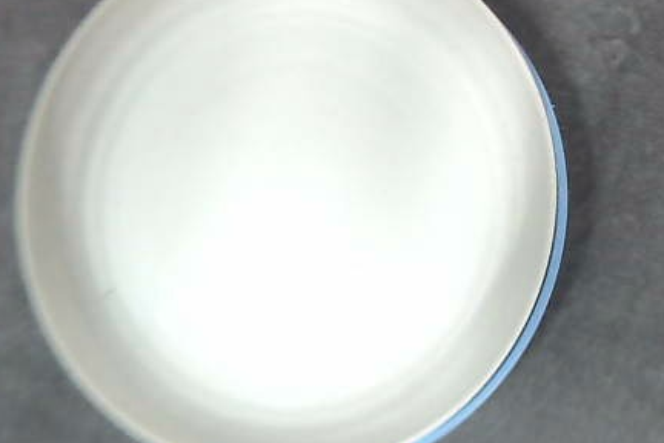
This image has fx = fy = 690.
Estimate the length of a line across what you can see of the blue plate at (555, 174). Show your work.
Real span: about 22.3 cm
Edges: (14, 213), (566, 213)
Span in the image = 566 - 14 = 552 px
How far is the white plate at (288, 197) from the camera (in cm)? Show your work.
Real span: about 22.3 cm
Edges: (14, 212), (566, 212)
Span in the image = 566 - 14 = 552 px
Distance from the camera = focal length * real span / span in the image = 690 * 22.3 / 552 = 27.9 cm
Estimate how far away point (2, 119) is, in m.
0.323
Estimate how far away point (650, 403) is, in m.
0.250
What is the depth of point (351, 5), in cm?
27.5
